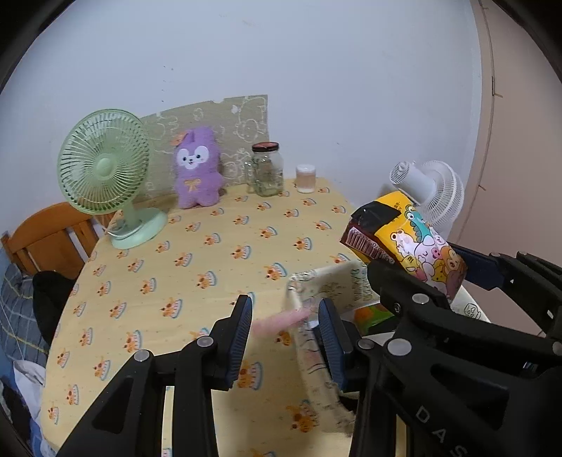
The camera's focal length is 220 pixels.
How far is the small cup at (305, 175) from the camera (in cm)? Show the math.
Real size ~ 8.0 cm
Opposite edges: (305, 164), (305, 193)
Apparent size = 193 - 164 = 29 px
Distance = focal length * real size / apparent size = 220 * 8.0 / 29 = 60.7 cm
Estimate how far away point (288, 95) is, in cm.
51.8
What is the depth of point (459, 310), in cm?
18.1
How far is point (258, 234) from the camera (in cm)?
44.2
